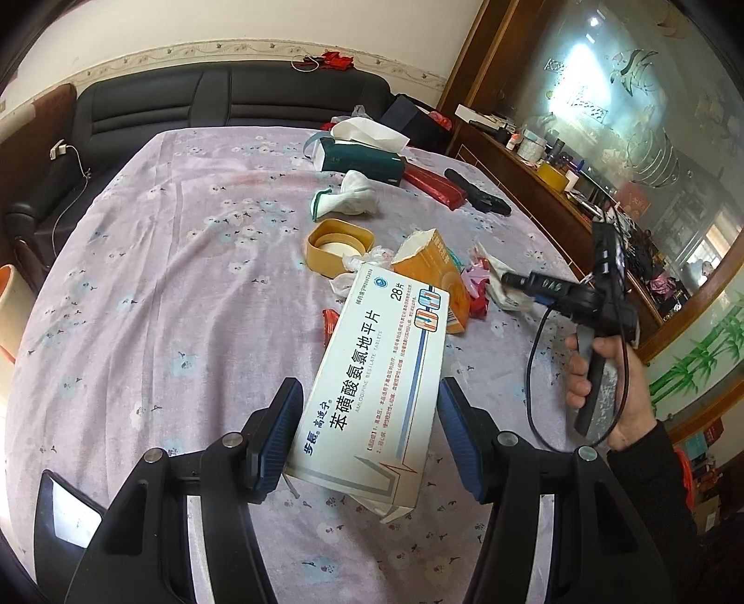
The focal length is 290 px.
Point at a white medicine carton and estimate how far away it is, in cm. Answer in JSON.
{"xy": [362, 435], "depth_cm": 9.4}
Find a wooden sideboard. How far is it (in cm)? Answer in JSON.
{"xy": [548, 208], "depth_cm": 70.4}
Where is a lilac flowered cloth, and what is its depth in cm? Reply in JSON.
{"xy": [179, 303], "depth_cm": 22.2}
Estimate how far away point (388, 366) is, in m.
0.115
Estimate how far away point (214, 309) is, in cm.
23.1
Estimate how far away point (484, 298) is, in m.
0.300
